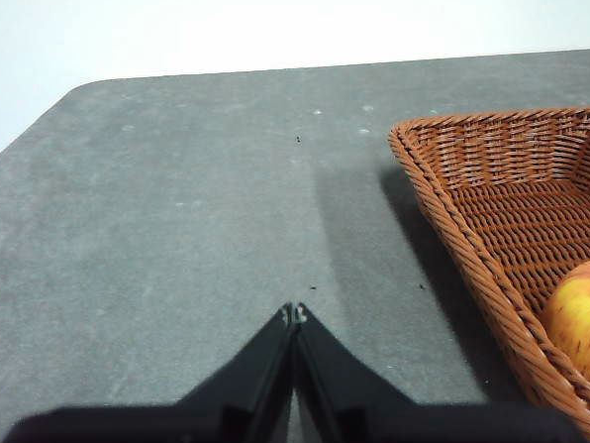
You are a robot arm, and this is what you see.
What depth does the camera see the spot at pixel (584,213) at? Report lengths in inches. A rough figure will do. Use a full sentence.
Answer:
The photo places the spot at pixel (584,213) at a depth of 14 inches.
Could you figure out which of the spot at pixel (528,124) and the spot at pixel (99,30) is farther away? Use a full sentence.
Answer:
For the spot at pixel (528,124) versus the spot at pixel (99,30), the deeper object is the spot at pixel (99,30).
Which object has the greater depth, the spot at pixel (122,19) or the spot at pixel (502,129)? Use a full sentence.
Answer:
Of the spot at pixel (122,19) and the spot at pixel (502,129), the one with the larger depth is the spot at pixel (122,19).
